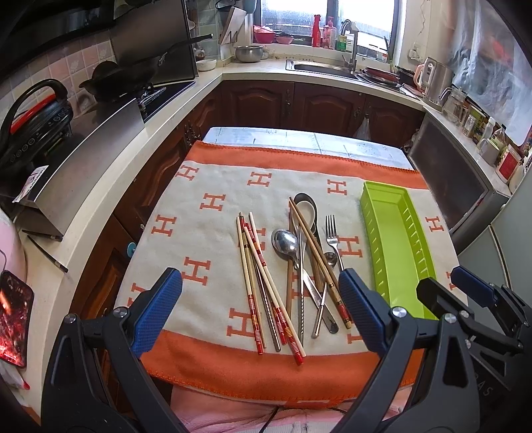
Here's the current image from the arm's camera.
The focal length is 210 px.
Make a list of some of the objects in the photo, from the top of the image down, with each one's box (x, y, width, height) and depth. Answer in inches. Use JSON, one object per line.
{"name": "pink plastic bowl", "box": [254, 32, 21, 12], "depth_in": 39.6}
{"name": "black wok", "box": [79, 34, 134, 68], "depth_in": 17.0}
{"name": "pink plastic bowl", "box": [276, 36, 18, 9], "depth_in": 39.8}
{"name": "silver metal pot", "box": [235, 45, 28, 18], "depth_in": 35.9}
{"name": "orange and white tablecloth", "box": [116, 142, 349, 266], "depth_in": 8.9}
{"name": "green plastic tray", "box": [361, 182, 75, 137], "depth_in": 12.1}
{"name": "wooden chopstick", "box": [289, 197, 63, 132], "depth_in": 11.0}
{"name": "wooden chopstick", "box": [239, 213, 28, 136], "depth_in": 12.1}
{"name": "silver fork", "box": [326, 215, 18, 57], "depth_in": 13.3}
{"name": "wooden chopstick", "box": [236, 216, 28, 139], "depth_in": 9.3}
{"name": "wooden chopstick", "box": [246, 226, 60, 139], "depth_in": 8.4}
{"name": "metal spoon", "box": [271, 229, 68, 105], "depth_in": 12.9}
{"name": "metal spoon", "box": [312, 251, 26, 87], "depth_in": 12.0}

